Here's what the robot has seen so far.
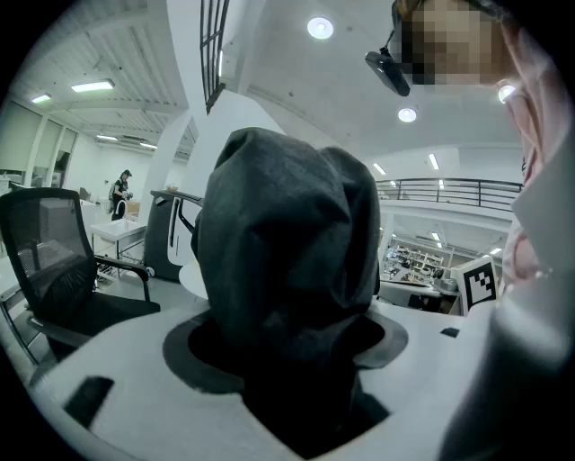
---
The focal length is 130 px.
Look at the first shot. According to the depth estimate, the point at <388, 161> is 19.2 ft from the camera.
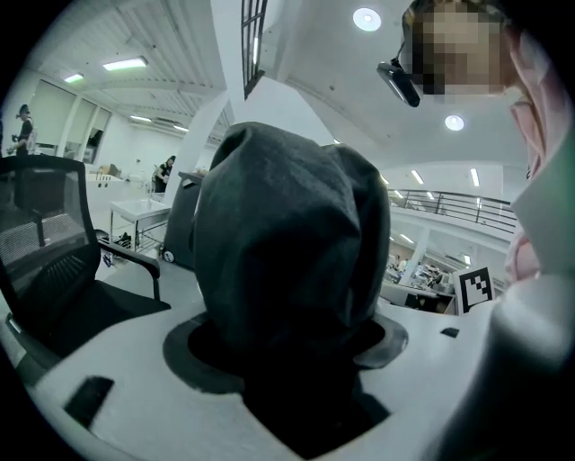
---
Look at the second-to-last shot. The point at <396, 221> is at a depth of 13.4 ft.
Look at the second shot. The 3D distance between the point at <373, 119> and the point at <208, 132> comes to 21.3 ft.
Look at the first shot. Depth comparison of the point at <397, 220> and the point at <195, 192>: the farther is the point at <397, 220>.
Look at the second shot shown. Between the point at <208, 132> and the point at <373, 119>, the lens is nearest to the point at <208, 132>.
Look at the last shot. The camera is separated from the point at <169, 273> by 3.6 ft.
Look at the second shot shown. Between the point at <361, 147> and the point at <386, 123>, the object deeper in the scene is the point at <361, 147>.
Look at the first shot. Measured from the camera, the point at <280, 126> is 20.8 ft away.
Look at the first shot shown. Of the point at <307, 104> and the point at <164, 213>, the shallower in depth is the point at <164, 213>.
